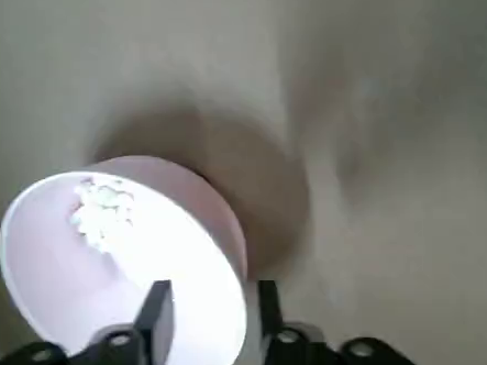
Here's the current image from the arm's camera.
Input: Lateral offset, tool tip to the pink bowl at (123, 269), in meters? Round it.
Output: 0.05 meters to the left, roughly.
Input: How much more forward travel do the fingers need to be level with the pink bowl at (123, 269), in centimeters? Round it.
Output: 7 centimeters along the approach axis.
